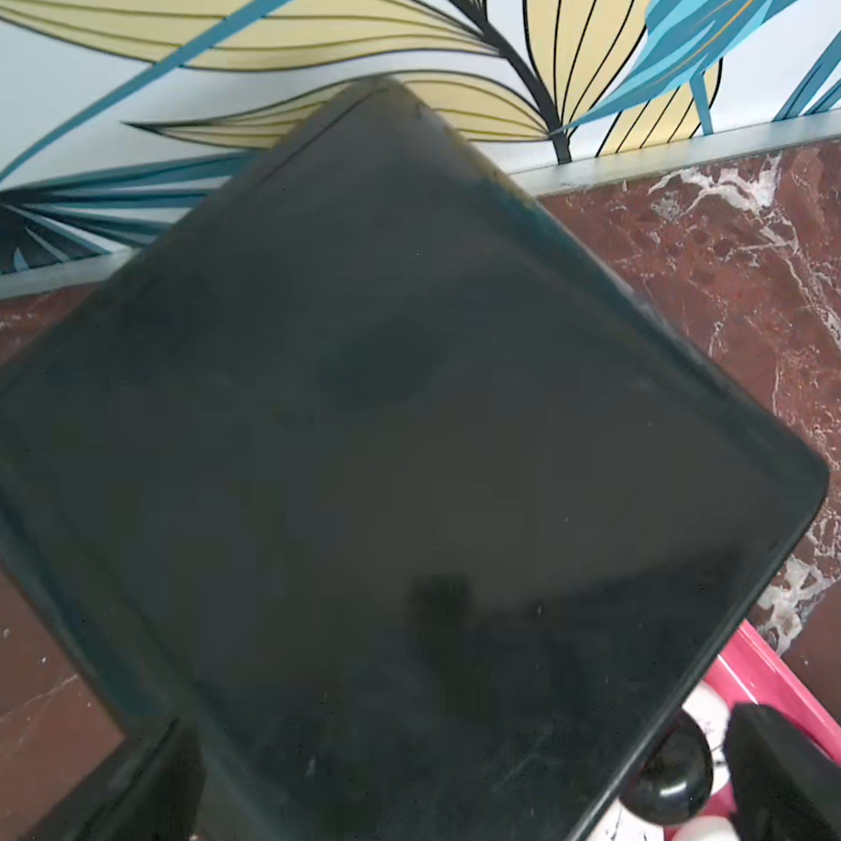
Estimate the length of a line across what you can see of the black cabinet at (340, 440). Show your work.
Actual size ~ 19.0 cm
Opposite edges: (169, 231), (620, 781)
Size in the image = sqrt((620 - 169)**2 + (781 - 231)**2) = 711 px
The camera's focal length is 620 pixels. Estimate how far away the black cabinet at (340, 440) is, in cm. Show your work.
Depth = focal length * actual size / size in the image = 620 * 19.0 / 711 = 16.6 cm
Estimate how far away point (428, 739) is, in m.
0.150
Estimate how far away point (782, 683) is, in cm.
29.6
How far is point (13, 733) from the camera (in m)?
0.309
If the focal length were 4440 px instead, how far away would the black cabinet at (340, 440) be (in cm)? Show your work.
Depth = focal length * actual size / size in the image = 4440 * 19.0 / 711 = 118.6 cm
